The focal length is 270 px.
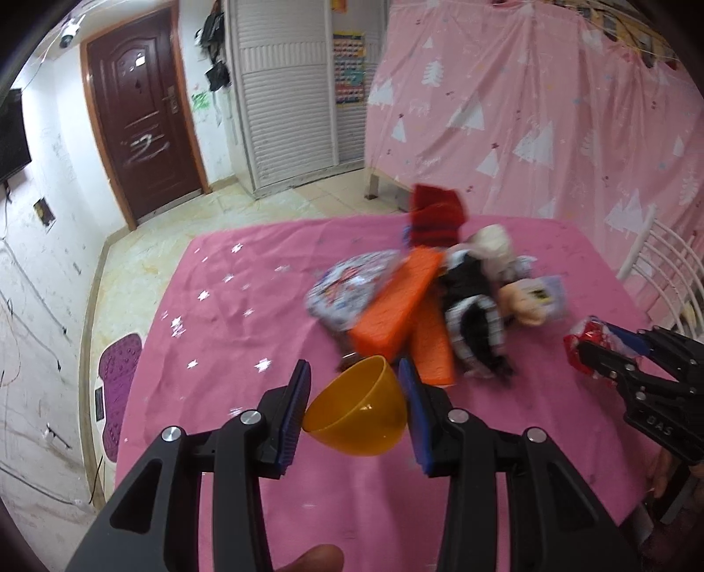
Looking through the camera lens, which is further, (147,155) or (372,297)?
(147,155)

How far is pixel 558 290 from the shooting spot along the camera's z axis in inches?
7.50

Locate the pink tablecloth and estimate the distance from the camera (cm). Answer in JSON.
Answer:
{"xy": [228, 334], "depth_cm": 20.5}

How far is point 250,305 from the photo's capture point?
22.7 cm

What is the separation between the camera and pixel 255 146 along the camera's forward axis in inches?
65.97

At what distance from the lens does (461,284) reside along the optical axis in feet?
0.564

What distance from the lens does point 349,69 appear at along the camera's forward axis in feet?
5.291

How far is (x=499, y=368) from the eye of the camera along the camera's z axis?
159 millimetres

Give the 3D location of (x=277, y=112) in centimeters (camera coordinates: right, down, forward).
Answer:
(-55.8, -137.1, 157.6)

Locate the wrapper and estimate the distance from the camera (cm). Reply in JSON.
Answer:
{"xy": [580, 337], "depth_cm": 14.6}

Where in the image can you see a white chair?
[659,272]

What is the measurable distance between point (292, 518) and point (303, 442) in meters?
0.051

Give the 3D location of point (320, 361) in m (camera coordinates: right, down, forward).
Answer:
(-0.024, 0.045, 0.190)

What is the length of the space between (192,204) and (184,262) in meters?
2.299

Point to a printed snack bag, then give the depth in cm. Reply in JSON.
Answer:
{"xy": [347, 285], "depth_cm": 17.8}

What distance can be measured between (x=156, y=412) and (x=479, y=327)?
239 mm

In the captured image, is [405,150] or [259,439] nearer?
[259,439]

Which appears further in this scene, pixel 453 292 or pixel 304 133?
pixel 304 133

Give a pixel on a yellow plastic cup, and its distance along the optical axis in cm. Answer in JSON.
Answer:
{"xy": [356, 413], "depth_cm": 8.6}

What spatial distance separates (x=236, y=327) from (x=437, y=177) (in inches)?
55.29

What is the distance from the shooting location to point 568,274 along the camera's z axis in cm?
25.2

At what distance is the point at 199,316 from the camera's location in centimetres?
21.8
